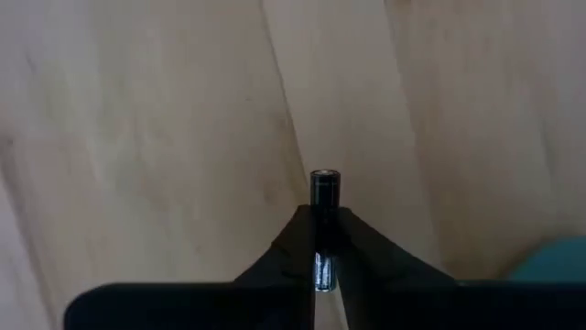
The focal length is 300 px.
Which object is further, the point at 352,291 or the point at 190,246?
the point at 190,246

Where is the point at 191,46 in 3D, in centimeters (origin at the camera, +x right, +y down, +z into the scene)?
(-4.3, -5.1, 12.3)

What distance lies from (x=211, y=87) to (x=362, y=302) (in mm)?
99

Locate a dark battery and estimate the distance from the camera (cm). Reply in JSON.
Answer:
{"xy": [326, 187], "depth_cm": 10.3}

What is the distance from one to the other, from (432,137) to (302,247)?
77 mm

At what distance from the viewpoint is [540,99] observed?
0.11 meters

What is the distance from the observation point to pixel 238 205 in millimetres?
128

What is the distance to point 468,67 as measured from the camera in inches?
4.52

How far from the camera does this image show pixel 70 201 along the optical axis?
0.441 ft

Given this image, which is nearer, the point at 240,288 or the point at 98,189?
the point at 240,288

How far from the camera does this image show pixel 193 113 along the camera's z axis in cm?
12.6

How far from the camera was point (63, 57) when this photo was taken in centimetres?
12.9

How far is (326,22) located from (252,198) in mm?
78

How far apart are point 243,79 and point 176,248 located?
0.08 m

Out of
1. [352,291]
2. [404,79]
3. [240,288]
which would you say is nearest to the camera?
[240,288]

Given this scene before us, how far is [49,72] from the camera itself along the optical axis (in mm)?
130

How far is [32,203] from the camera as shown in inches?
5.36

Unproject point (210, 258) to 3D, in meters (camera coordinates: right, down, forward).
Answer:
(-0.038, 0.040, 0.131)
